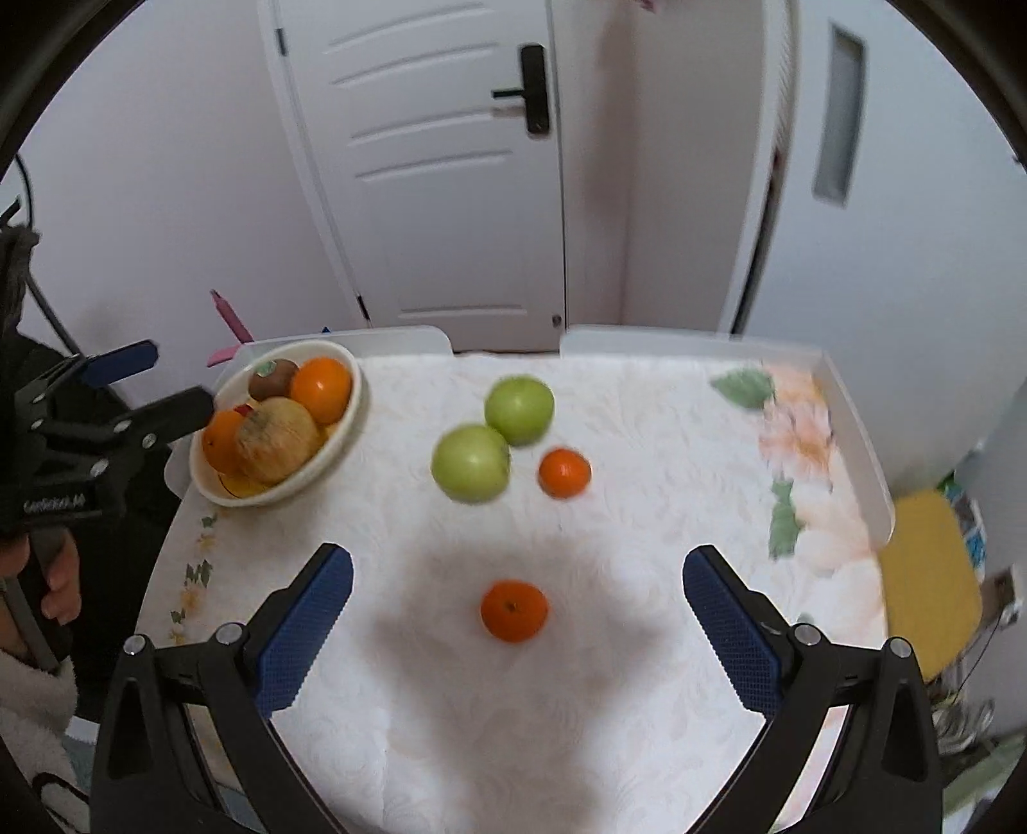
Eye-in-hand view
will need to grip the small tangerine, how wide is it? ~3.6cm
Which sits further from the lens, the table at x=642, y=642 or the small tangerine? The small tangerine
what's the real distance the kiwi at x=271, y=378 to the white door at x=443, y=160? ~91.6cm
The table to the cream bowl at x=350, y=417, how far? ~26.6cm
